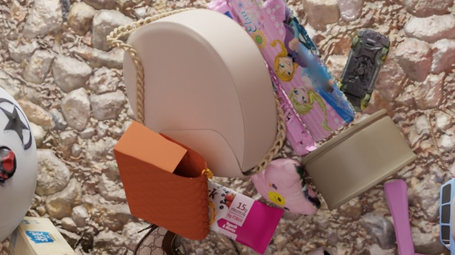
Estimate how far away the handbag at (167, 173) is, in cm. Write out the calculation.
Opposite edges: (132, 122), (203, 239)
Real size ≈ 17.0 cm
Size in the image = √((203 − 132)² + (239 − 122)²) = 137 px
Focal length ≈ 710 px
Depth = focal length × real size / size in the image = 710 × 17.0 / 137 = 88.1 cm
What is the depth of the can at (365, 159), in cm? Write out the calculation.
Opposite edges: (314, 186), (401, 132)
Real size ≈ 12.8 cm
Size in the image = √((401 − 314)² + (186 − 132)²) = 102 px
Depth = focal length × real size / size in the image = 710 × 12.8 / 102 = 89.1 cm
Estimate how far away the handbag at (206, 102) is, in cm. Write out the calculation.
Opposite edges: (173, 10), (229, 177)
Real size ≈ 22.1 cm
Size in the image = √((229 − 173)² + (177 − 10)²) = 176 px
Depth = focal length × real size / size in the image = 710 × 22.1 / 176 = 89.2 cm
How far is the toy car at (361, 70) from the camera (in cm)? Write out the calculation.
Opposite edges: (384, 35), (355, 110)
Real size ≈ 10.5 cm
Size in the image = √((384 − 355)² + (110 − 35)²) = 80 px
Depth = focal length × real size / size in the image = 710 × 10.5 / 80 = 93.2 cm
